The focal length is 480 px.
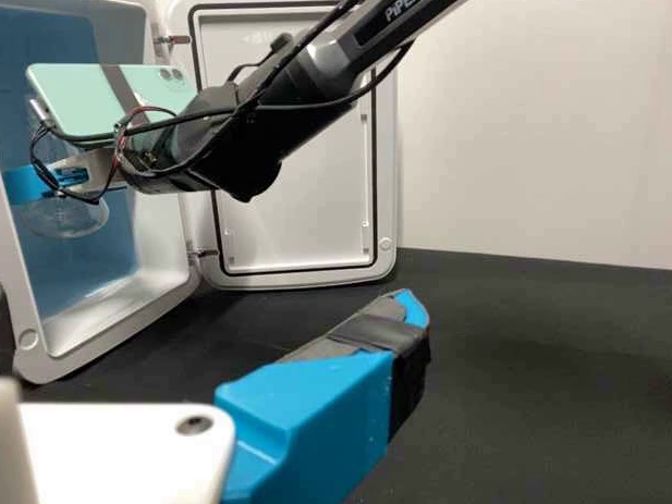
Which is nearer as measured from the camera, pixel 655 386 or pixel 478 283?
pixel 655 386

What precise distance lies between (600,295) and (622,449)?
287mm

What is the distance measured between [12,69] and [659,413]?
757 mm

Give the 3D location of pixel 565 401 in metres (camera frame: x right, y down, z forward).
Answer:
(0.196, 0.127, 0.421)

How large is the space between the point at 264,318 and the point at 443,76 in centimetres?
41.8

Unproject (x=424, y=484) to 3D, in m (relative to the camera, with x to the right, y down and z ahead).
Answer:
(0.061, 0.161, 0.338)

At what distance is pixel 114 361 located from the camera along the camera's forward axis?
1.644 feet

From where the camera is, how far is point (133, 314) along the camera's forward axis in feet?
1.787

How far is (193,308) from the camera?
0.611 m

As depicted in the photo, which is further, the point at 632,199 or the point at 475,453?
the point at 632,199

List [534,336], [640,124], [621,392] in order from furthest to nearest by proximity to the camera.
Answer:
[640,124]
[534,336]
[621,392]

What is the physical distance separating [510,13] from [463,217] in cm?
27.9

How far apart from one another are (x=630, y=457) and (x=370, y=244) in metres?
0.366

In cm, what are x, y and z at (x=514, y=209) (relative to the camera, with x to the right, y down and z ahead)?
(26.3, -6.3, 72.5)

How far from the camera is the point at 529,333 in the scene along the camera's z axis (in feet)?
1.734

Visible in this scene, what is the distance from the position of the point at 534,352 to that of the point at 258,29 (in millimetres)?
457

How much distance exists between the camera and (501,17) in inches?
25.54

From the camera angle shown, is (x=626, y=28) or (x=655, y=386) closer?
(x=655, y=386)

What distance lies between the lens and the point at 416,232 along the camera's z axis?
78.1cm

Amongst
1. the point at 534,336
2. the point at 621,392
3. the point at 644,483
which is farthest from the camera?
the point at 534,336

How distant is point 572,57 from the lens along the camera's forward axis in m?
0.641

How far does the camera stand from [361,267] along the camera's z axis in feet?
2.131

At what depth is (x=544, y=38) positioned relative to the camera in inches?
25.32
